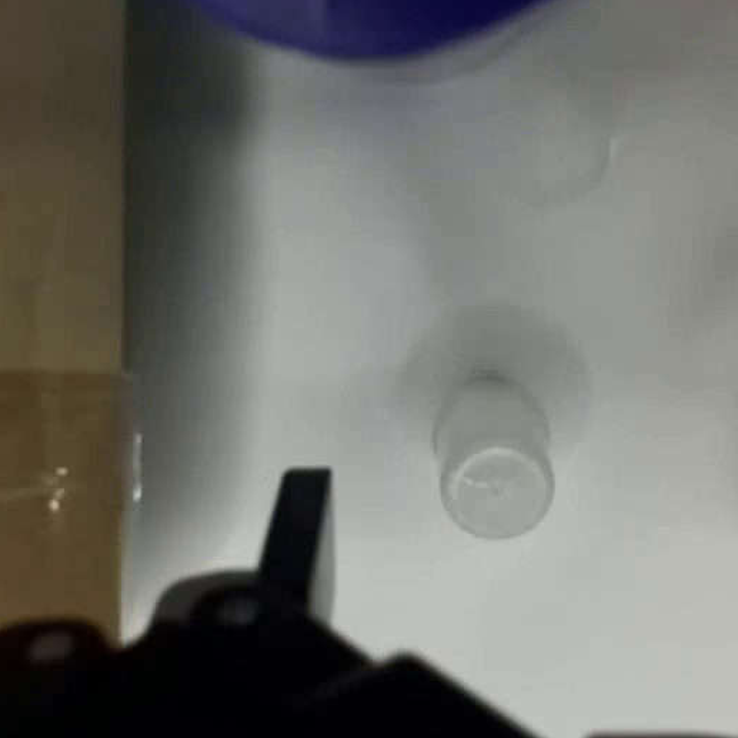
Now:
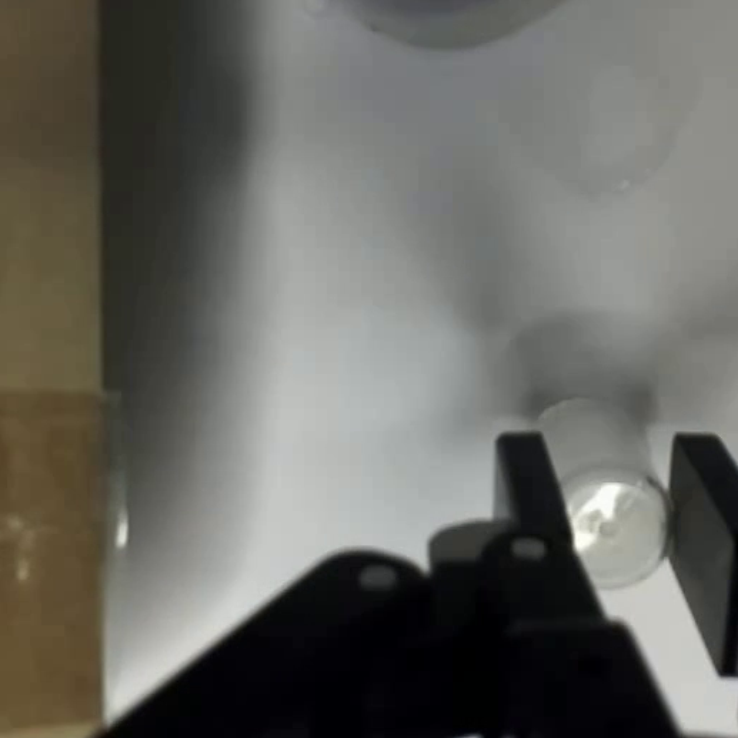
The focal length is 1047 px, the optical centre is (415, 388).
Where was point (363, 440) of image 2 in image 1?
[338, 415]
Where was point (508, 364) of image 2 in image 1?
[464, 345]
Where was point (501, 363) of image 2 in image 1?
[458, 343]
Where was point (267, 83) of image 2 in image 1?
[258, 108]
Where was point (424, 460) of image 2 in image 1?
[391, 432]
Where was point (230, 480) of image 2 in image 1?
[223, 449]
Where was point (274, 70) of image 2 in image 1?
[264, 97]
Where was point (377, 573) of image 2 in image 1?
on the gripper
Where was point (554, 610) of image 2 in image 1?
on the gripper
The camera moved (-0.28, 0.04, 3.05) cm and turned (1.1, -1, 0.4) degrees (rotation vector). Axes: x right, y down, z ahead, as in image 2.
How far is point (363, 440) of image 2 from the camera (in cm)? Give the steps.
In image 1: (338, 415)
Lens distortion: small
Corrected for the turn = (338, 415) rotated by (-1.1, 1, -0.4) degrees = (357, 436)
Disparity in x = 357 - 363 = -6 px, too small to triangulate
Depth by eye ≈ 19.1 cm
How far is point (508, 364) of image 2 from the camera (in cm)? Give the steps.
In image 1: (464, 345)
Lens distortion: small
Corrected for the turn = (464, 345) rotated by (-1.1, 1, -0.4) degrees = (482, 365)
Disparity in x = 482 - 508 = -26 px
Pixels from centre = 482 - 415 = 67 px
Depth = (focal length · move right - pixels from centre · move ahead) / disparity = (1047 · (-0.28) - 67 · 3.05) / (-26) = (-293.16 - 204.35) / (-26) = -497.51 / (-26) = 19.1 cm
